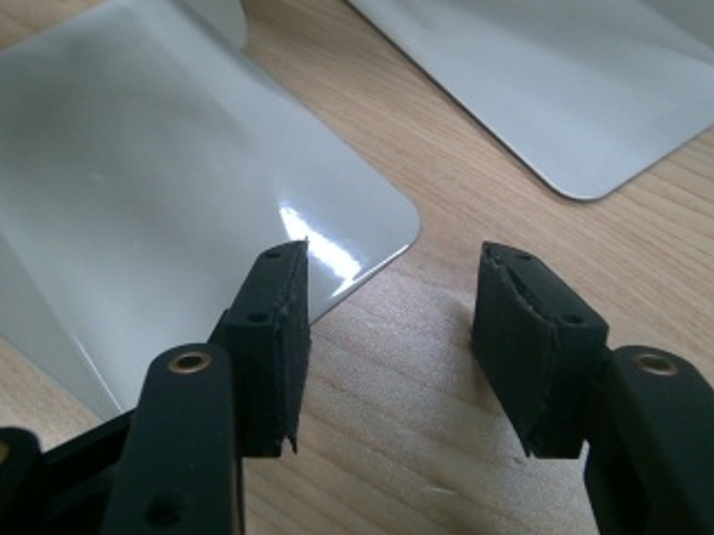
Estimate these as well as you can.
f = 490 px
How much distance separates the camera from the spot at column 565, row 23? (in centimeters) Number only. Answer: 16.2
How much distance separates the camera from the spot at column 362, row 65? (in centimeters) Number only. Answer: 15.3
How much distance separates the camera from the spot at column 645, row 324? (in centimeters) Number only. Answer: 11.3
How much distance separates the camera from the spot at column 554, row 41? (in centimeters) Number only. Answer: 15.7
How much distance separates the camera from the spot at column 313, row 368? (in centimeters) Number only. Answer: 10.7
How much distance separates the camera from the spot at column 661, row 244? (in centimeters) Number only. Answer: 12.3
